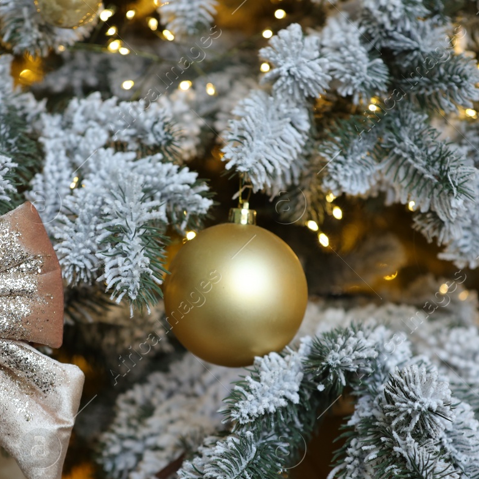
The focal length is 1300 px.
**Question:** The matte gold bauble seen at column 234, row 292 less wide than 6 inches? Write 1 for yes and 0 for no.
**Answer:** 1

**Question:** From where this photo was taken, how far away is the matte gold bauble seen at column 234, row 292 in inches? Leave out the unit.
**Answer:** 29.3

